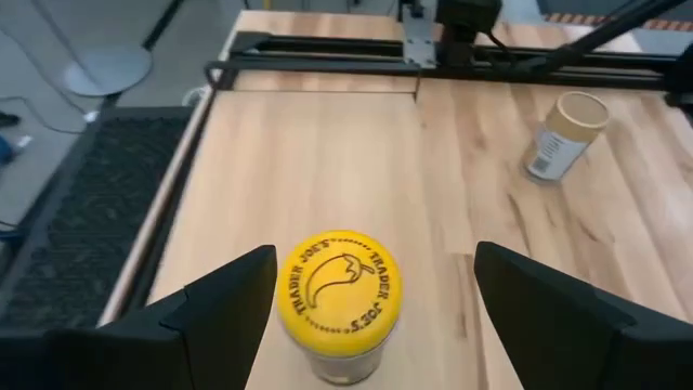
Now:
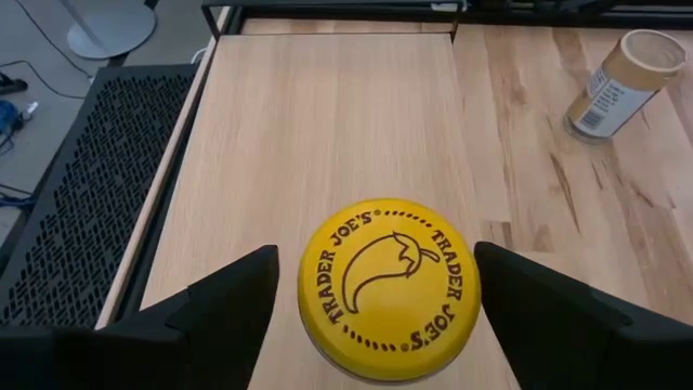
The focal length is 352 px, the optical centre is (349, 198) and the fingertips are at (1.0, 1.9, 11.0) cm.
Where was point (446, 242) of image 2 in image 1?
[380, 260]
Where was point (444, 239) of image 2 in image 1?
[379, 258]
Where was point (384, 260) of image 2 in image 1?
[336, 272]
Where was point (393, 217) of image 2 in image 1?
[344, 243]
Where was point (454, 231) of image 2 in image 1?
[386, 252]
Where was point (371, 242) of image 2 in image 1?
[328, 260]
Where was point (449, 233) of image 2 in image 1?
[383, 254]
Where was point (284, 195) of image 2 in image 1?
[269, 228]
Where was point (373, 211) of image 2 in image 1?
[330, 239]
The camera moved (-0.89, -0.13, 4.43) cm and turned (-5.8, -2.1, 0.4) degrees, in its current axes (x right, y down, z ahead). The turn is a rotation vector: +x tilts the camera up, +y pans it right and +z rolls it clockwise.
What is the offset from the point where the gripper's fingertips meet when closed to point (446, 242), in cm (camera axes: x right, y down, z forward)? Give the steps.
Same point in image 1: (380, 260)
Lens distortion: small
Without the rotation = (380, 260) rotated by (5.8, 2.1, -0.4) degrees = (393, 224)
Disparity in x = 393 − 446 = -53 px
Pixels from centre = 393 − 349 = 44 px
Depth = (focal length × move right − pixels from centre × move ahead) / disparity = (352 × (-0.89) − 44 × 4.43) / (-53) = (-313.28 − 194.92) / (-53) = -508.2 / (-53) = 9.6 cm
Right of the camera = (x − centre x) × depth / focal length = (446 − 349) × 9.6 / 352 = 2.6 cm
Down from the camera = (y − centre y) × depth / focal length = (242 − 198) × 9.6 / 352 = 1.2 cm
From the fingertips = (right, down, depth) − fingertips = (2.6, 1.2, 9.6) − (1.0, 1.9, 11.0) = (1.6, -0.7, -1.4) cm
Between the fingers? maybe
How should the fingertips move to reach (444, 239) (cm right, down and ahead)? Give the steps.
Same point in image 1: (379, 258)
Lens distortion: small
Without the rotation = (379, 258) rotated by (5.8, 2.1, -0.4) degrees = (392, 222)
Disparity in x = 392 − 444 = -52 px
Pixels from centre = 392 − 349 = 43 px
Depth = (focal length × move right − pixels from centre × move ahead) / disparity = (352 × (-0.89) − 43 × 4.43) / (-52) = (-313.28 − 190.49) / (-52) = -503.77 / (-52) = 9.7 cm
Right of the camera = (x − centre x) × depth / focal length = (444 − 349) × 9.7 / 352 = 2.6 cm
Down from the camera = (y − centre y) × depth / focal length = (239 − 198) × 9.7 / 352 = 1.1 cm
From the fingertips = (right, down, depth) − fingertips = (2.6, 1.1, 9.7) − (1.0, 1.9, 11.0) = (1.6, -0.8, -1.3) cm
Between the fingers? maybe
